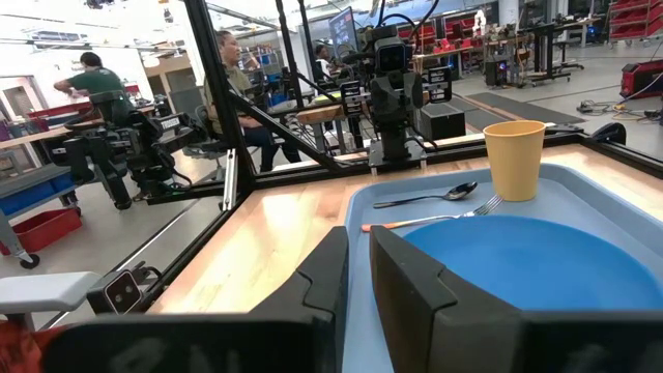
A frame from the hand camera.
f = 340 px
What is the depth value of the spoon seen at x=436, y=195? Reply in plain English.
0.580 metres.
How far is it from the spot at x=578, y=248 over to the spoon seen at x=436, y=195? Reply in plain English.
Just about 0.243 metres.
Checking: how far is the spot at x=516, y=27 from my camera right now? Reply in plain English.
Roughly 4.677 metres from the viewpoint.
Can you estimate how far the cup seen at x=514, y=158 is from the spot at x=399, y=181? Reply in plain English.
Straight line: 0.198 metres.
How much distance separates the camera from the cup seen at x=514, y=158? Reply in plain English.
Looks like 0.474 metres.
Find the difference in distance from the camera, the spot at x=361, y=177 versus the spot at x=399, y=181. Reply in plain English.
The spot at x=361, y=177 is 0.126 metres farther back.
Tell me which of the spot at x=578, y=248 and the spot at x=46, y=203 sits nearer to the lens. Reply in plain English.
The spot at x=578, y=248 is nearer.
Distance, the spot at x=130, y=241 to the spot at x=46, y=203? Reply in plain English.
approx 1.887 metres
